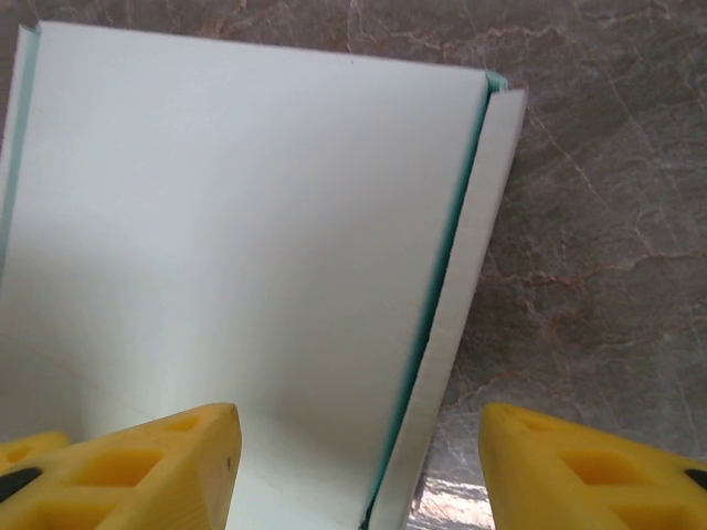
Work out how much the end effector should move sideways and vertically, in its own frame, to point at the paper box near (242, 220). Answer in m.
left: 0.028 m; up: 0.037 m
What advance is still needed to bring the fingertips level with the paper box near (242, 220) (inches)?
1.1 in
